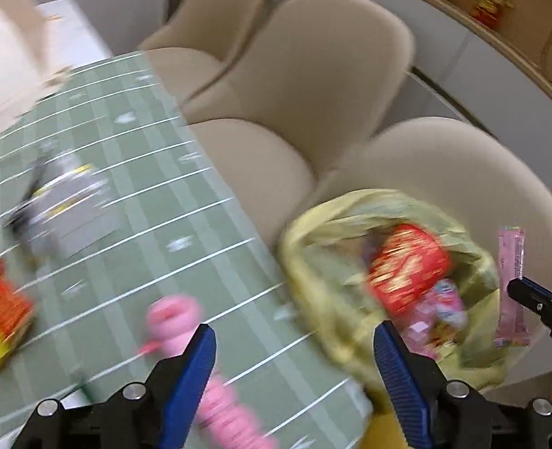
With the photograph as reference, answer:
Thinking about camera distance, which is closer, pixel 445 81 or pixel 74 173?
pixel 74 173

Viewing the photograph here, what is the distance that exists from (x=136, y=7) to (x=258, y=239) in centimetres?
199.7

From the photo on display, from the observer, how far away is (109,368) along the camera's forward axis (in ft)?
0.628

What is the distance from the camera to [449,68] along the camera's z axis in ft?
2.025

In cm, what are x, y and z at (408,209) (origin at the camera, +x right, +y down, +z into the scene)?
(13.7, -1.8, 30.5)

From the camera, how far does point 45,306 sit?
0.201 m

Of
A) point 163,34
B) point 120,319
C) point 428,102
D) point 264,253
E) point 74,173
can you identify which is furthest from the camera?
point 163,34

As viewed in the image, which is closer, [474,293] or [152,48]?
[474,293]

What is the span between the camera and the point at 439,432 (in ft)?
0.180

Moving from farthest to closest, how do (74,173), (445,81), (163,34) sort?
(163,34), (445,81), (74,173)

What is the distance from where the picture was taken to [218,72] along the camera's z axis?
3.190 ft

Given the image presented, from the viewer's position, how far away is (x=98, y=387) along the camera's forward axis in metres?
0.180

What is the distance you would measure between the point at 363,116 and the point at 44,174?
61.8cm

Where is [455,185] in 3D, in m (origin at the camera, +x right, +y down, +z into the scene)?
(0.208, -0.050, 0.323)

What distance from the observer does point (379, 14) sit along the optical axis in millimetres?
578

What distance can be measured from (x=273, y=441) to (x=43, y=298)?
217 millimetres

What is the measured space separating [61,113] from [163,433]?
42.0cm

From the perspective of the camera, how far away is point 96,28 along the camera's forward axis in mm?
1404

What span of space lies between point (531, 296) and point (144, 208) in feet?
1.162

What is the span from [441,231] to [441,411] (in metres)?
0.309

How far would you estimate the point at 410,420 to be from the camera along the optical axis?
6.7cm

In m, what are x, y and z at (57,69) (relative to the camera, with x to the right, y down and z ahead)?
(-0.349, -0.256, 0.367)

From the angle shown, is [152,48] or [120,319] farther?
[152,48]
